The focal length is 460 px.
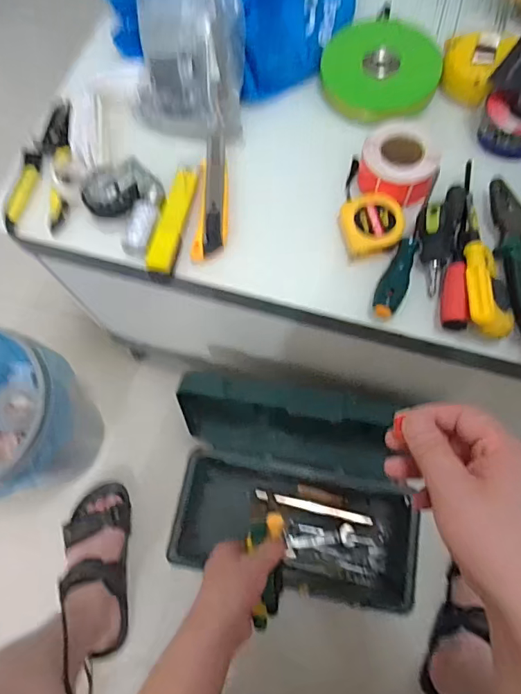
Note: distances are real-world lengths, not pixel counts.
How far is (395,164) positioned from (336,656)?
0.718m

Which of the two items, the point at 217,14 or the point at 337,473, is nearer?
the point at 217,14

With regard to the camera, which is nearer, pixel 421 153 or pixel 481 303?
pixel 481 303

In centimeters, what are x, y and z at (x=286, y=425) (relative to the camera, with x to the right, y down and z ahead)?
(4.0, 12.2, 71.3)

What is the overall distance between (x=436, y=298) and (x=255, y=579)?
316 mm

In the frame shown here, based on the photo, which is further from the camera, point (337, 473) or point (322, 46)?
point (337, 473)

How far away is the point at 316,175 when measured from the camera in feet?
1.635

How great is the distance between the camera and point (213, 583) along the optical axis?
0.432m

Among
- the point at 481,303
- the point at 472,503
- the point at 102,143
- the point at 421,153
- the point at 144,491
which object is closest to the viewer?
the point at 472,503

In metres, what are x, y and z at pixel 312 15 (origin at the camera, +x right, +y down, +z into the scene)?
(0.057, -0.364, 0.506)

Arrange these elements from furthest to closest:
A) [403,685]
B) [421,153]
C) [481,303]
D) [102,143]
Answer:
[403,685] > [102,143] > [421,153] > [481,303]

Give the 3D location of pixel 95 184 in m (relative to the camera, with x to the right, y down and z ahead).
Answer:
(-0.161, -0.159, 0.451)

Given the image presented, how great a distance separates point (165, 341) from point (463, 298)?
448 millimetres

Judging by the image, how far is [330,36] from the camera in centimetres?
51.4

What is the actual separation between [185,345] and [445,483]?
487 millimetres

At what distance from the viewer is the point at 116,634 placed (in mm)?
723

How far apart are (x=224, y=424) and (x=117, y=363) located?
0.297m

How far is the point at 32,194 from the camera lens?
0.488m

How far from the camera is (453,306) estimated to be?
0.402 m

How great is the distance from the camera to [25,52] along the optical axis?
1243mm

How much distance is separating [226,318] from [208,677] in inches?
15.59

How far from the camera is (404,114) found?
52.1cm

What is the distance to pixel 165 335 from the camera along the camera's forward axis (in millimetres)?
698
